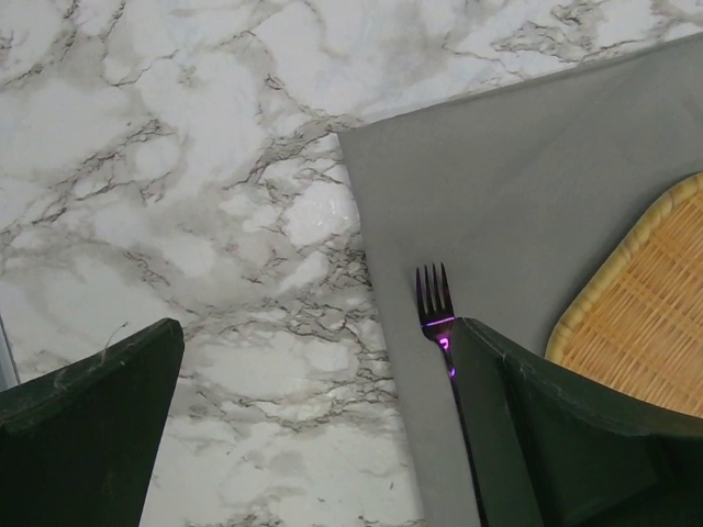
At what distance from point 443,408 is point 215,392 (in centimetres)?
16.9

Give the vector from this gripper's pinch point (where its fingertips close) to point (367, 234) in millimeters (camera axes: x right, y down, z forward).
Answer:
(21, -40, 180)

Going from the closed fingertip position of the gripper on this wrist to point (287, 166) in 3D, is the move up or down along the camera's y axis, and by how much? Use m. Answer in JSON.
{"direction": "up", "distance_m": 0.088}

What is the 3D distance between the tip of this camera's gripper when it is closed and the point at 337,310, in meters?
0.194

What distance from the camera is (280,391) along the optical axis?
353 mm

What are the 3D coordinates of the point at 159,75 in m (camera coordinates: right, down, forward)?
(-0.135, -0.132, 0.330)

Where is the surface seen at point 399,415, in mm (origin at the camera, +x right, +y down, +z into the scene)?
(35, 112, 349)

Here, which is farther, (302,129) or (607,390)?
(302,129)

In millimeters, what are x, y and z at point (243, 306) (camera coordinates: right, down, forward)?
(-79, 32, 347)

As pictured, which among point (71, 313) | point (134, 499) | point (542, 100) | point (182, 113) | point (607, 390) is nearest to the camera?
point (607, 390)

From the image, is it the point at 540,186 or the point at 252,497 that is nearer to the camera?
the point at 540,186

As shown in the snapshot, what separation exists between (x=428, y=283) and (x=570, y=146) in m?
0.127

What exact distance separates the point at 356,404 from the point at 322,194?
0.155 m

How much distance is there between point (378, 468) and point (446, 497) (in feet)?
0.178

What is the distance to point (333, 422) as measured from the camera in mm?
353

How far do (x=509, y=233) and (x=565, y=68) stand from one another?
0.369 ft

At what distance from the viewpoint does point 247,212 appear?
338 millimetres

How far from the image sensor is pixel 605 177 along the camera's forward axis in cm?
31.0

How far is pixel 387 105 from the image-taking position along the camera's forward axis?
0.322m

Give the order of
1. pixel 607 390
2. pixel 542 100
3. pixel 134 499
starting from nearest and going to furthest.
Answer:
pixel 607 390
pixel 134 499
pixel 542 100

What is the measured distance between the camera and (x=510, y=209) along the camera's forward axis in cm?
31.7

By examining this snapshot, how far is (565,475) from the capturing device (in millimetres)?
79

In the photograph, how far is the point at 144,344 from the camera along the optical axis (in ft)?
0.386

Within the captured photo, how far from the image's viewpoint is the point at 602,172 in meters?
0.310

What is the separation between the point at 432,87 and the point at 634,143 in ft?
0.440

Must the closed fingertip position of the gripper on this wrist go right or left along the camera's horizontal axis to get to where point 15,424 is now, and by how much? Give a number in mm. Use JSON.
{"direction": "left", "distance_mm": 41}

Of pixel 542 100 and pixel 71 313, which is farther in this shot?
pixel 71 313
